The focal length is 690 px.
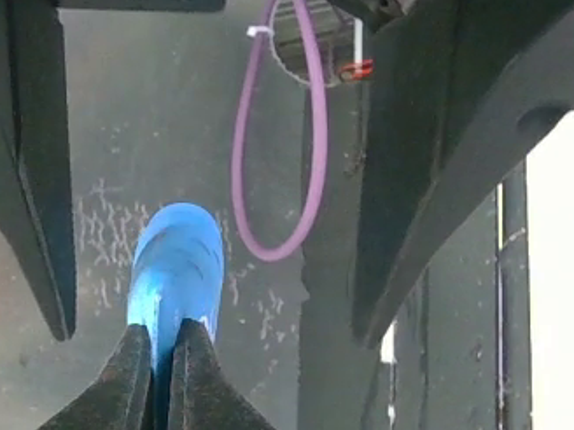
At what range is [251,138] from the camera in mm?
496

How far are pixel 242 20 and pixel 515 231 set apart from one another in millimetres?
245

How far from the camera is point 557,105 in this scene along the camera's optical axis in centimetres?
11.2

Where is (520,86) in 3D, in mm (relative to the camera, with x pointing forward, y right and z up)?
(107, 34, 19)

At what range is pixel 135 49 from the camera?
55.4cm

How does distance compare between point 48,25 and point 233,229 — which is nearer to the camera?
point 48,25

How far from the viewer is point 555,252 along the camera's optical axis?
1.334 ft

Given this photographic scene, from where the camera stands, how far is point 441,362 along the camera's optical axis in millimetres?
424

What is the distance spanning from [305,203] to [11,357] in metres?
0.304

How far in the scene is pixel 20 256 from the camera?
0.438 feet

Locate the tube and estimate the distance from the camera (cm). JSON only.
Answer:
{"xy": [177, 263], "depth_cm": 15.9}

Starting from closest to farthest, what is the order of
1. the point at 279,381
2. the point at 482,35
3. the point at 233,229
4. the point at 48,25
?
the point at 482,35
the point at 48,25
the point at 279,381
the point at 233,229

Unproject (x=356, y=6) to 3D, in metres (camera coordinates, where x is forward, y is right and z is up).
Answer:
(0.376, 0.035, 0.111)

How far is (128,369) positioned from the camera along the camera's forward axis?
10.7cm

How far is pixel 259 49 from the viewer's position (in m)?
0.501

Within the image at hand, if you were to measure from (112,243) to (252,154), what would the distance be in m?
0.139

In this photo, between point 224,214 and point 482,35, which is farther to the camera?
point 224,214
